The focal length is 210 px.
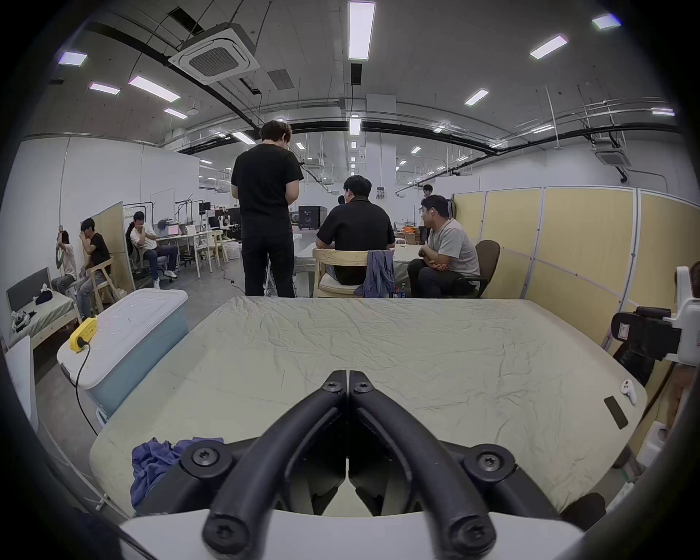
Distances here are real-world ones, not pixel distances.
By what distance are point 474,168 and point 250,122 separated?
8.529 m

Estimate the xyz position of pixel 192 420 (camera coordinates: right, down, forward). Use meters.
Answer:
(-0.404, 0.357, 0.348)

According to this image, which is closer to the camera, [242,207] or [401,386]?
[401,386]

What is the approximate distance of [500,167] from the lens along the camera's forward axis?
5406 mm

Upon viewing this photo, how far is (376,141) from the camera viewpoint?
561.6 centimetres

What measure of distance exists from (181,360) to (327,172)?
26.706ft

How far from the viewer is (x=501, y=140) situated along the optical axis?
504.2 cm

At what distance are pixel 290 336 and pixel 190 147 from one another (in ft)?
27.306

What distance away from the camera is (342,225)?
1371 mm

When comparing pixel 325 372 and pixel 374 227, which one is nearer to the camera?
pixel 325 372

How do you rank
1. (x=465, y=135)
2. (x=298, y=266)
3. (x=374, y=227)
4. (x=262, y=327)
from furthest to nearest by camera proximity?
(x=465, y=135)
(x=298, y=266)
(x=374, y=227)
(x=262, y=327)

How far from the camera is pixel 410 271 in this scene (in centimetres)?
172.3

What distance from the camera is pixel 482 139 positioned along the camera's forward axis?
5.171 m

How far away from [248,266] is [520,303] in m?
1.882

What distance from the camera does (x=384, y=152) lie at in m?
5.727

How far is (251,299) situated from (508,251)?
2.365 meters

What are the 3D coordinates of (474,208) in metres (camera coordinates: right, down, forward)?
(1.701, -0.997, 2.419)

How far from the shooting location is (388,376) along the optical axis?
577mm

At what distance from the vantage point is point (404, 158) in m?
6.900

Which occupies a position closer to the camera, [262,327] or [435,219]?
[262,327]

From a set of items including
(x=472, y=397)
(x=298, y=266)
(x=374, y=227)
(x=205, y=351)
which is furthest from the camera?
(x=298, y=266)

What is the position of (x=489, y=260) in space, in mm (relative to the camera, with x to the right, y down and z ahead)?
(1141, -167, 1455)

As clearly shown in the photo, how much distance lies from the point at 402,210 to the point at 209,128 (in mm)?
7614
